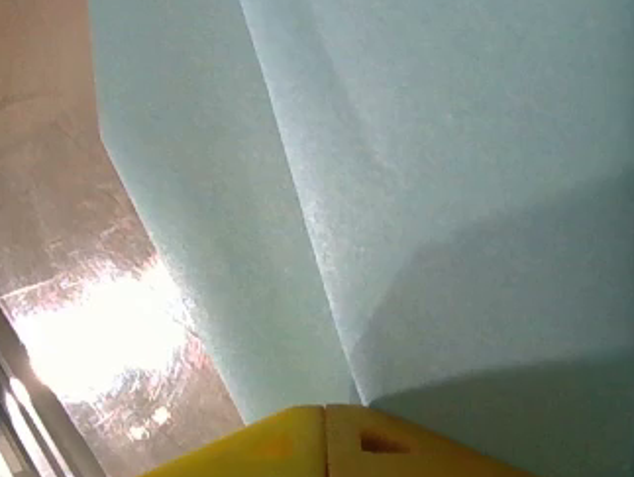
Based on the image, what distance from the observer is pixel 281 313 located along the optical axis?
101 mm

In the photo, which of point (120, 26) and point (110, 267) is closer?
point (120, 26)

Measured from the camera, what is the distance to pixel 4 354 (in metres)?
0.263

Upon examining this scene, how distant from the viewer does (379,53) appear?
0.070 m

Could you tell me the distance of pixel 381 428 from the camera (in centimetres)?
8.6

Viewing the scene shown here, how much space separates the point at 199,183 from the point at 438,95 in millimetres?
51

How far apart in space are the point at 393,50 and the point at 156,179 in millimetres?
61

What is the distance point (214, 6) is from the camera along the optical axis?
90 millimetres

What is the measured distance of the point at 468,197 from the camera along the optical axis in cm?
6.8

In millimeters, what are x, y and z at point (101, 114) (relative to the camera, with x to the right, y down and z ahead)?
(-37, -21, 130)

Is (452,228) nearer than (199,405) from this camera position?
Yes

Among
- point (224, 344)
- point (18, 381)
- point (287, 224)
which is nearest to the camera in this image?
point (287, 224)

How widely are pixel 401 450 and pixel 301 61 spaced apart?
0.042 meters

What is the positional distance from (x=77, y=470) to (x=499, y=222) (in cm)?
19.6

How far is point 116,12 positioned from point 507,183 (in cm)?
7.2

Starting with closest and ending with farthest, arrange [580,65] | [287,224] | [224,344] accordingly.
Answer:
[580,65] → [287,224] → [224,344]

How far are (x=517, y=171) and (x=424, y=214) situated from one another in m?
0.012

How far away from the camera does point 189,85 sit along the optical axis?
0.101 metres

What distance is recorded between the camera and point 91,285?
0.164 meters

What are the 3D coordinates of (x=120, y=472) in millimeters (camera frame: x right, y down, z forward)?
(-47, 56, 192)

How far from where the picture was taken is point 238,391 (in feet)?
0.396

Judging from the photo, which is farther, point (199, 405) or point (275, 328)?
point (199, 405)

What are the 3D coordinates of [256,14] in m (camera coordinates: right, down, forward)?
(-0.007, -0.025, 0.083)
